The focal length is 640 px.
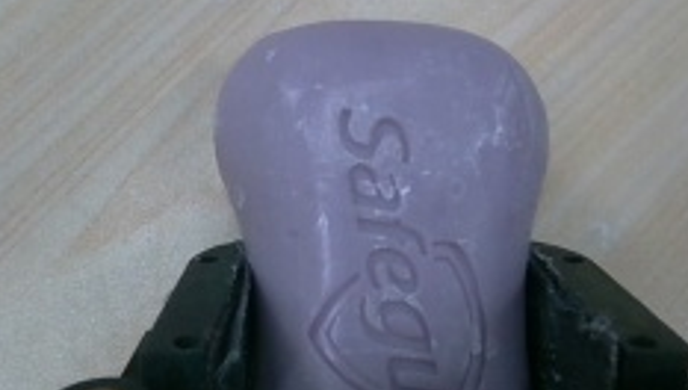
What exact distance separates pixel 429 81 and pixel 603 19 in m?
0.073

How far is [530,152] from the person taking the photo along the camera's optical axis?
84 millimetres

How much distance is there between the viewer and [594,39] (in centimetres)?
13.5

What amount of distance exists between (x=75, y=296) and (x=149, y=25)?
0.054m

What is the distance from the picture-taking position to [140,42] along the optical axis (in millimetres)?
126

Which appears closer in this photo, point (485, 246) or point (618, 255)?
point (485, 246)

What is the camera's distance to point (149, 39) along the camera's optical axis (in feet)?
0.415

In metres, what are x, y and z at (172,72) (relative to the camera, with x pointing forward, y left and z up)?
(0.125, 0.033, 0.023)

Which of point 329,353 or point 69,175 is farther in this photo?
point 69,175

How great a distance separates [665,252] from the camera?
0.124 meters

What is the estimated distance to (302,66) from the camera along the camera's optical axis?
0.272 feet

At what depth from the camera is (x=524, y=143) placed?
83mm

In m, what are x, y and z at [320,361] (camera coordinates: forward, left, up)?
(0.074, 0.003, -0.020)

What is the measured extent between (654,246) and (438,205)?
0.069 meters

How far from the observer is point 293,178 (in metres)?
0.079

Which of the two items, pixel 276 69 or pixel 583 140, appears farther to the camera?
pixel 583 140

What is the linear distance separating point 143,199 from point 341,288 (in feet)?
0.189
